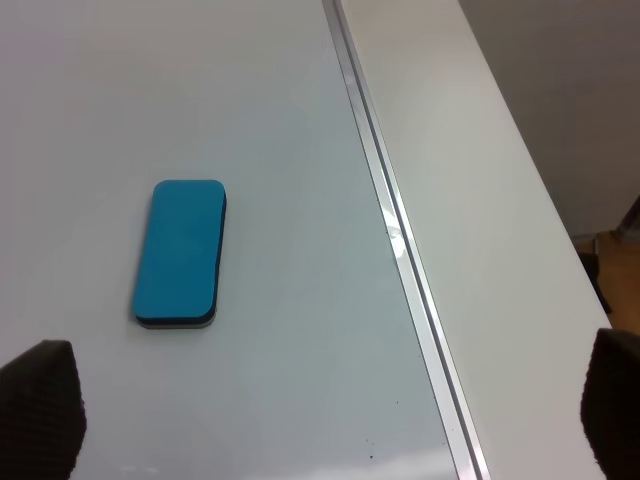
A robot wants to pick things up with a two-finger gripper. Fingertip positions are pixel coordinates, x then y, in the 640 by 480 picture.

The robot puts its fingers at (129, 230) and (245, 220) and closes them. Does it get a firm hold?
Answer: Yes

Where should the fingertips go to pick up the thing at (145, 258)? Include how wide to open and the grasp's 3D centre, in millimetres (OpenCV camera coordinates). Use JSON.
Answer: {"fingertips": [[131, 252], [237, 251]], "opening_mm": 73, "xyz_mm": [-96, 8, 426]}

